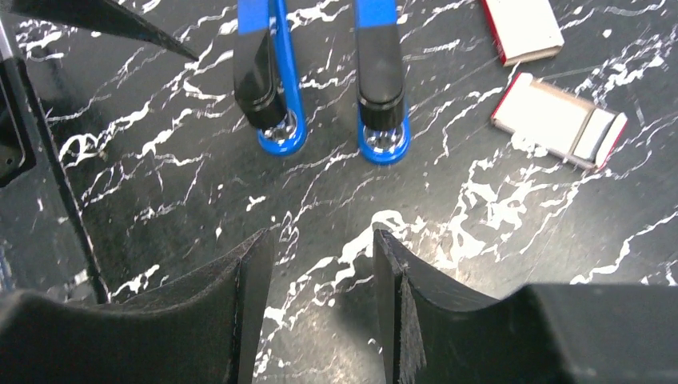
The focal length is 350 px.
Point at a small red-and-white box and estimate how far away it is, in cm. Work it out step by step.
Location: (556, 120)
Endpoints: (505, 95), (614, 145)
Span in the image = √((614 − 505)² + (145 − 95)²) = 120 px
True span ≈ 7.4 cm
Depth = focal length × true span ÷ span in the image = 350 × 7.4 ÷ 120 = 21.6 cm
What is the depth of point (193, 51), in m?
0.299
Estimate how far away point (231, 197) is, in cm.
26.1
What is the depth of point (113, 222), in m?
0.272
